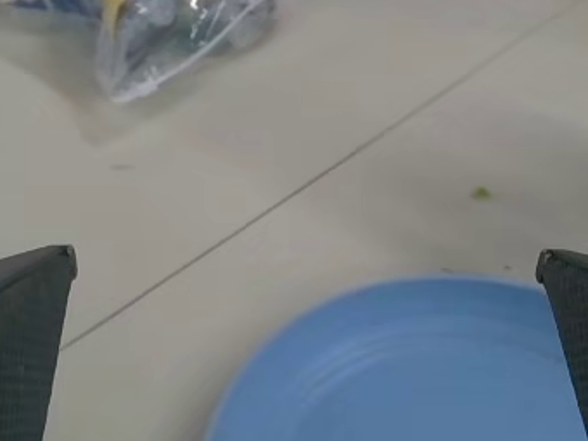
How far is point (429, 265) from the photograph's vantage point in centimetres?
34.7

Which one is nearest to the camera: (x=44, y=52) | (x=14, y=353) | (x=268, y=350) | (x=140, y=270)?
(x=14, y=353)

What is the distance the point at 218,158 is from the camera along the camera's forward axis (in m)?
0.428

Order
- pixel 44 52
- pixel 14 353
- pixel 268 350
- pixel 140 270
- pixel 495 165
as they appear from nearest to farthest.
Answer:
pixel 14 353 < pixel 268 350 < pixel 140 270 < pixel 495 165 < pixel 44 52

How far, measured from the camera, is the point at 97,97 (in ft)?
1.607

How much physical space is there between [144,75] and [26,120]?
0.308ft

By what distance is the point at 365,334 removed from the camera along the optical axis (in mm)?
295

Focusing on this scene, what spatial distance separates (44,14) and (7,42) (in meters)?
0.045

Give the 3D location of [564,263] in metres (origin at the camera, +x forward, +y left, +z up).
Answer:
(0.098, -0.037, -0.006)

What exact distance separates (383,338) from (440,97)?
0.786ft

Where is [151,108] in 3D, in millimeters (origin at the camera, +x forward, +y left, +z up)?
(478, 101, 79)

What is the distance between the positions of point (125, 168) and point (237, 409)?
0.684 ft

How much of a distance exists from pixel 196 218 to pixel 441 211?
13.5cm

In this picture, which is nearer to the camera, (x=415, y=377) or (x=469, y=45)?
(x=415, y=377)

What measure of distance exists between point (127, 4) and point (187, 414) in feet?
0.932

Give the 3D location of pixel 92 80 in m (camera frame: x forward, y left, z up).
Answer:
(0.511, 0.153, 0.106)

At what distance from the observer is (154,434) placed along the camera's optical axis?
270 millimetres

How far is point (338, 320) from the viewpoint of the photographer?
29.4 centimetres

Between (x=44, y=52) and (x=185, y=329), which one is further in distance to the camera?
(x=44, y=52)

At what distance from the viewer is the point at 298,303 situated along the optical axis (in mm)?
327

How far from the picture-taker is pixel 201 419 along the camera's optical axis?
27.6 cm

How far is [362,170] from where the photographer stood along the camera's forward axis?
1.361 feet

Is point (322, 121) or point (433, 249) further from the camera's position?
point (322, 121)
